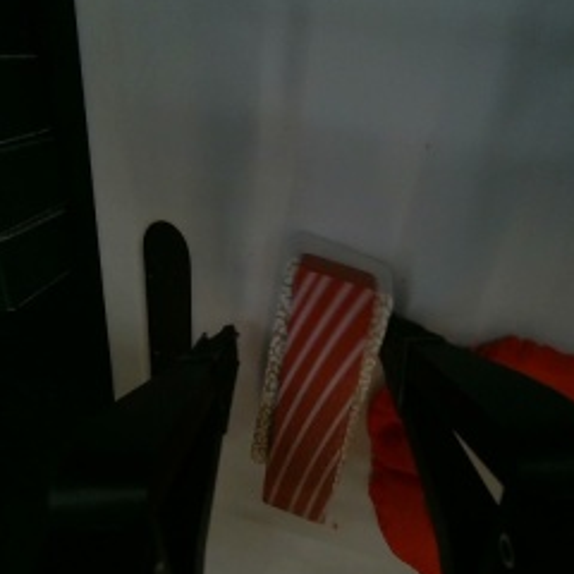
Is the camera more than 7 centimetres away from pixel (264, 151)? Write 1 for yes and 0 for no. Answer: 1
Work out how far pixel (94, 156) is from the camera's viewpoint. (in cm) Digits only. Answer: 17
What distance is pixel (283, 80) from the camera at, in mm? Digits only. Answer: 145
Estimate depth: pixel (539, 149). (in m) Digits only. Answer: 0.13
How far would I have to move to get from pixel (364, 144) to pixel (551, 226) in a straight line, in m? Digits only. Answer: 0.07
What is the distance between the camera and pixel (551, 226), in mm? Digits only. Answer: 136
